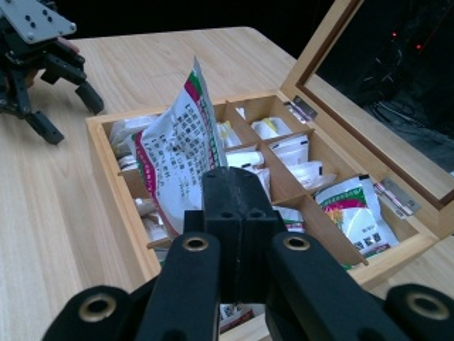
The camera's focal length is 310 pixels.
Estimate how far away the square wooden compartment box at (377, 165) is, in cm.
31.0
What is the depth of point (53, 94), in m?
0.427
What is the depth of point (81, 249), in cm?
27.7
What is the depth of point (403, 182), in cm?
27.2
